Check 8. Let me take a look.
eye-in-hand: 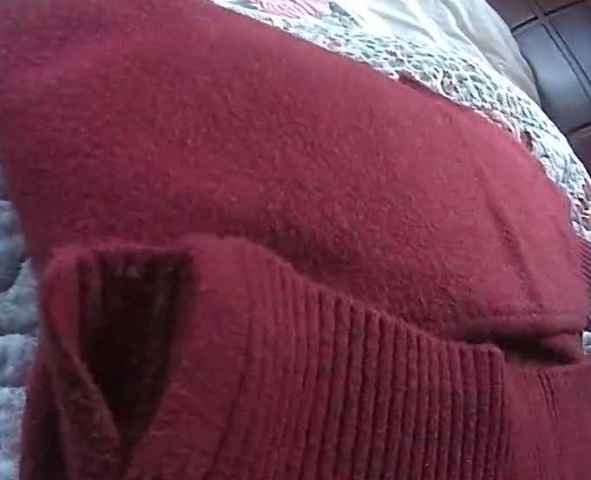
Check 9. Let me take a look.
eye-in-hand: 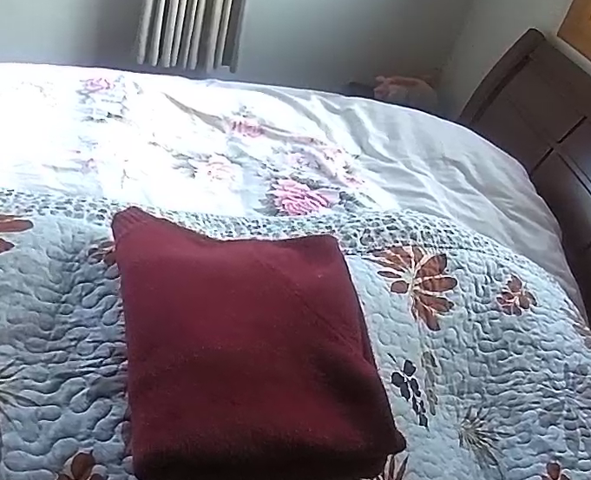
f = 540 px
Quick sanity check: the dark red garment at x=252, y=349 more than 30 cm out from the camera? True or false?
true
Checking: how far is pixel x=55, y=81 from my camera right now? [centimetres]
136.4
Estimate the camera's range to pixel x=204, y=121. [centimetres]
135.6
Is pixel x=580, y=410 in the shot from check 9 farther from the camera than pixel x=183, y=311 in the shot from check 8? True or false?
true
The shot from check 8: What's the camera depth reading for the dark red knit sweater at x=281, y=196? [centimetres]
17.0
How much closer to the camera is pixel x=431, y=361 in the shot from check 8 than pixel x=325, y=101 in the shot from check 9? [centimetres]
142.0
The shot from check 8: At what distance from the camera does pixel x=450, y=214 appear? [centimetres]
22.8
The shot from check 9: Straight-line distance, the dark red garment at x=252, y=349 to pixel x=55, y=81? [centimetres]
123.6
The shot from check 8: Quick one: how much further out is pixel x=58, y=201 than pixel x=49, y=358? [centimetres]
3.2
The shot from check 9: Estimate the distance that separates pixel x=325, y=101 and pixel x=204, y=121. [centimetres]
40.9
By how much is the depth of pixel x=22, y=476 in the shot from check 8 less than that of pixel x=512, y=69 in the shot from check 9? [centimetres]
165.5
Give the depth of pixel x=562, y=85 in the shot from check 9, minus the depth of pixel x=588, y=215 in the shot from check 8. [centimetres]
94.4
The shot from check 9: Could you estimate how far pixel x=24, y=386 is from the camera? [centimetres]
44.3
